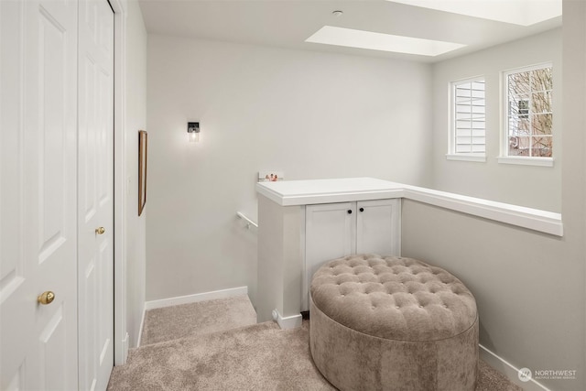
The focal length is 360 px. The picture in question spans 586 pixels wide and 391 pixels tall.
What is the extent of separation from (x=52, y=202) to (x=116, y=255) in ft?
3.34

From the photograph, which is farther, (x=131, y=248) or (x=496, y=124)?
(x=496, y=124)

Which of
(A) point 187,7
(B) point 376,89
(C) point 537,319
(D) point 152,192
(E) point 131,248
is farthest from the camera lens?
(B) point 376,89

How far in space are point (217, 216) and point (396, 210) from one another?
2.29 m

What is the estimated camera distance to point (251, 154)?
14.0 ft

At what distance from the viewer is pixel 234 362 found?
190cm

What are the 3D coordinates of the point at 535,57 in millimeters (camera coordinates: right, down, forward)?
(2651, -1513, 3930)

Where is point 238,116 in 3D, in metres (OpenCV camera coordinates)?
(-0.63, -0.91, 4.16)

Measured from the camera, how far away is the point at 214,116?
4066 millimetres

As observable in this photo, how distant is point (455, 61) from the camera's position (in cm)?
488

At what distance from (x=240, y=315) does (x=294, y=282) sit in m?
1.91

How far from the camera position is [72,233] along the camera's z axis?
3.95ft

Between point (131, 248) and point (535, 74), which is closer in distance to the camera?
point (131, 248)

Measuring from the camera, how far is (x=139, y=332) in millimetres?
3186

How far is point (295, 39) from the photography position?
3961 mm

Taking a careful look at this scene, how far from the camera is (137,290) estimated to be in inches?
122

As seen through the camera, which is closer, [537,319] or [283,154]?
[537,319]

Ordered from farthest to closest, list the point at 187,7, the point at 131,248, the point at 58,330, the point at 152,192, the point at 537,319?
the point at 152,192 → the point at 187,7 → the point at 131,248 → the point at 537,319 → the point at 58,330

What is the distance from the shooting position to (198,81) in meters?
3.96

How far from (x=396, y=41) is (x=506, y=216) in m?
3.61

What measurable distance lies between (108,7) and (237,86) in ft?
7.81

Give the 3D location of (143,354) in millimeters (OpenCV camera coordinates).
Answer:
(-836, 890, 2006)

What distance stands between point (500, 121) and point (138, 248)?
4294mm
